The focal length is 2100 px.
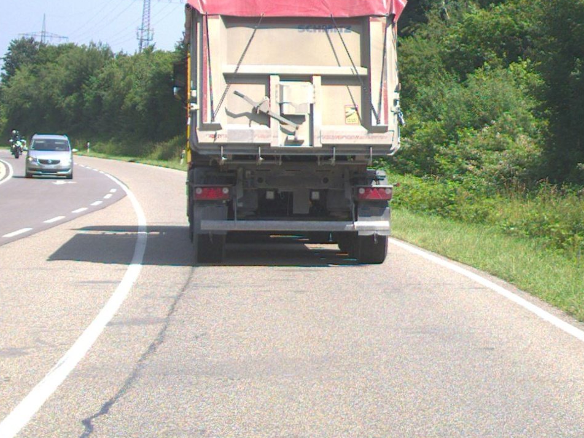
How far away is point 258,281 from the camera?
22.7 m

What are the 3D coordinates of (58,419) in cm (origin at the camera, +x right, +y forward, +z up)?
(-128, 1169, -110)

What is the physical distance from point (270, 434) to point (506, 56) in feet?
210

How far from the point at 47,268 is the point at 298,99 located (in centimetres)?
356

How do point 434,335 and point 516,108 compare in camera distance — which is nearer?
point 434,335

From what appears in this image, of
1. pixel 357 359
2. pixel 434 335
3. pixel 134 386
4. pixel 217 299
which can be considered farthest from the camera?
pixel 217 299

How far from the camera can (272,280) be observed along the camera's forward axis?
2270cm

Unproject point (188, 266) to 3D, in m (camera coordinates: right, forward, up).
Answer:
(-1.20, 24.54, -0.55)

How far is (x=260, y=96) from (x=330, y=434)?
45.9 ft

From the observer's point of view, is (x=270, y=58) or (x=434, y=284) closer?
(x=434, y=284)

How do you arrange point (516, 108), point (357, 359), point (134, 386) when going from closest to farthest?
point (134, 386)
point (357, 359)
point (516, 108)

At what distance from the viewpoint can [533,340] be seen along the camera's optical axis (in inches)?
654

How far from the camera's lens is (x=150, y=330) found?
17023 millimetres

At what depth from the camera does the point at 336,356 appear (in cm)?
1526

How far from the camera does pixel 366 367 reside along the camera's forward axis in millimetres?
14538

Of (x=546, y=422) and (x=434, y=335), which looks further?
(x=434, y=335)

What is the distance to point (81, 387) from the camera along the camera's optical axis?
13120mm

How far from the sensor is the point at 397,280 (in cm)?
2315

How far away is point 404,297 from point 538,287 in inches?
84.8

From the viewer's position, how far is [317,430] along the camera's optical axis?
11.2 m

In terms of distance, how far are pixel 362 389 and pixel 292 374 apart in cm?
92

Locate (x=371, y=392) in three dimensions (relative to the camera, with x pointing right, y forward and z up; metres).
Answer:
(0.50, 13.08, -1.07)

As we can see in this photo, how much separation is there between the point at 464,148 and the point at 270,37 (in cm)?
3579
